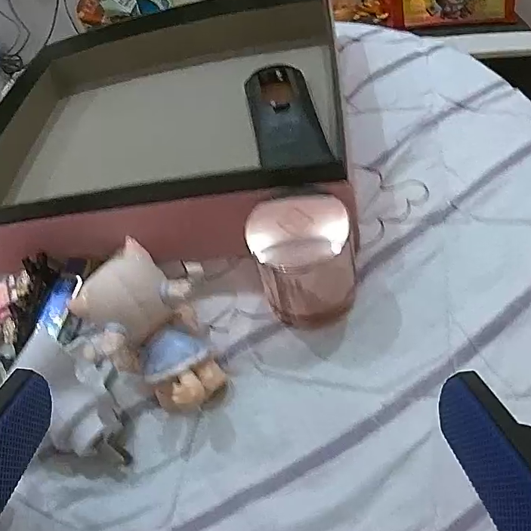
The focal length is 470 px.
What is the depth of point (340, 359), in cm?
20.5
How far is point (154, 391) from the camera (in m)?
0.22
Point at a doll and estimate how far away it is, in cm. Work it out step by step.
Location: (139, 313)
Endpoints: (86, 280), (223, 385)
Span in pixels = √((223 − 86)² + (385 − 280)²) = 173 px
True span ≈ 7.9 cm
Distance from the camera = focal length × true span / span in pixels = 470 × 7.9 / 173 = 21.5 cm
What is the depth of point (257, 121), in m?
0.31
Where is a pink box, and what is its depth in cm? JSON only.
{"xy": [122, 133], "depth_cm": 36.5}
